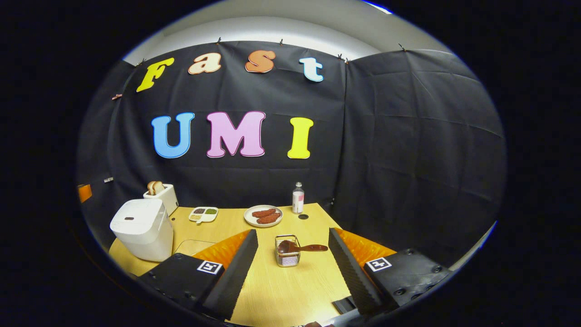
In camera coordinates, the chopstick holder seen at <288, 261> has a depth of 35.7 centimetres.
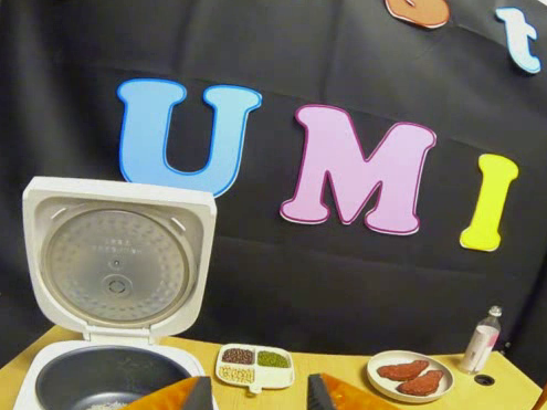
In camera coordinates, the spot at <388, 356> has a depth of 71.6 centimetres.
